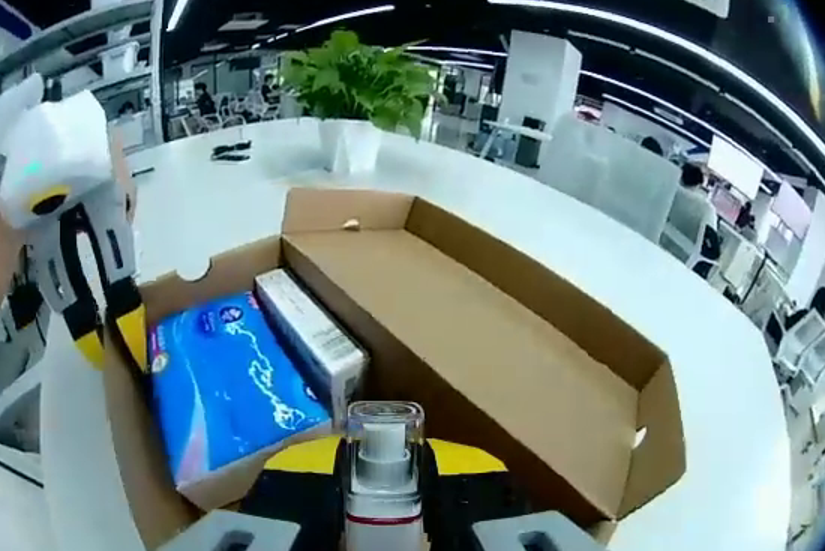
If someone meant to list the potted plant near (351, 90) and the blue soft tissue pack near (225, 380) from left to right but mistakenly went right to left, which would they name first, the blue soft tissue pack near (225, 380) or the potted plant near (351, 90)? The potted plant.
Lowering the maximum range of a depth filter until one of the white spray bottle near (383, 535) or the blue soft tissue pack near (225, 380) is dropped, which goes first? The blue soft tissue pack.
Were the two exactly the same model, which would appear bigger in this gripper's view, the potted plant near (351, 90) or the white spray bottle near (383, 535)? The white spray bottle.
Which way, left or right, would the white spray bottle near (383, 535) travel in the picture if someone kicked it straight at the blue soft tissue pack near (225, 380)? Left.
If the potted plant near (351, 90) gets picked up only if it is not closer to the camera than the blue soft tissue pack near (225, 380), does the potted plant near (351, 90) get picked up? Yes.
